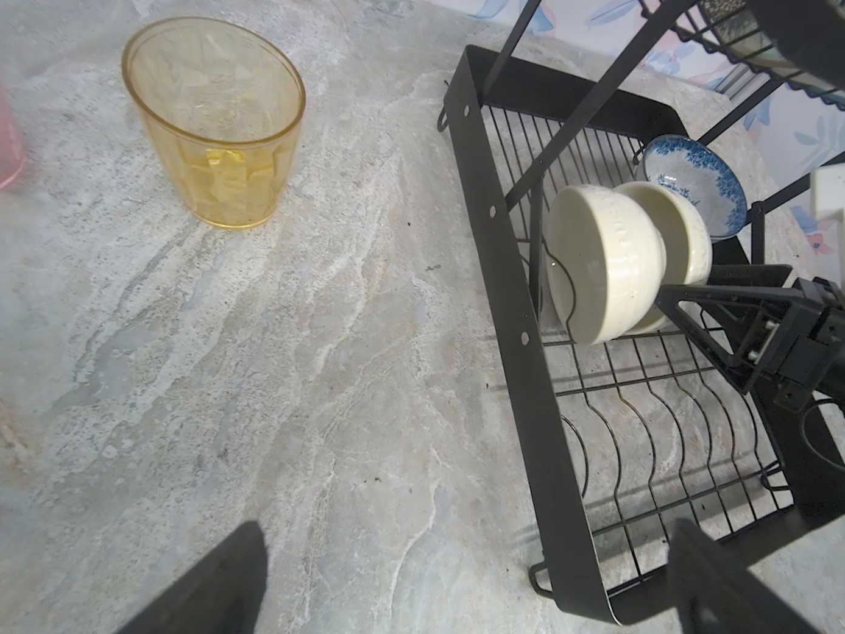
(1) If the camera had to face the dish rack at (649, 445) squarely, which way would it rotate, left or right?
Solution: Right.
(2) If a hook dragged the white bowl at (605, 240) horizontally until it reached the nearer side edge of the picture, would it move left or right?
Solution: Right.
